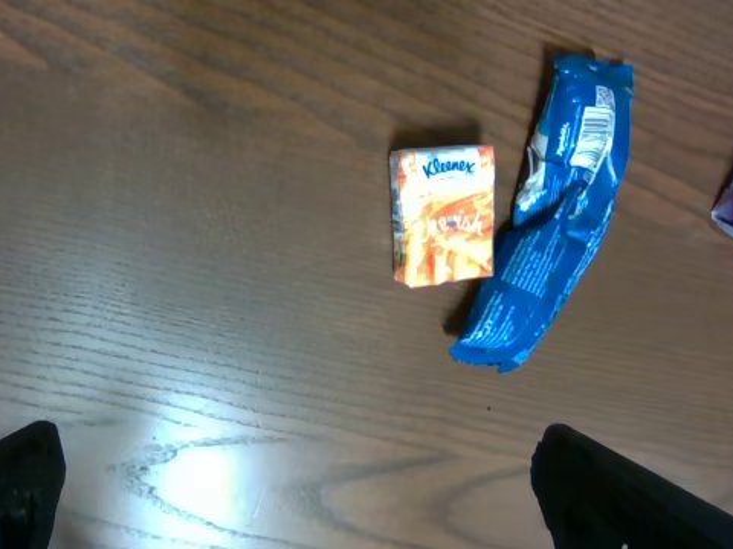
Prompt: From the camera's view, to reach the small orange tissue pack, which way must the blue wrapper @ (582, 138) travel horizontally?
Response: left

Prompt: Is the small orange tissue pack over 30 millimetres across? True or false?
Response: True.

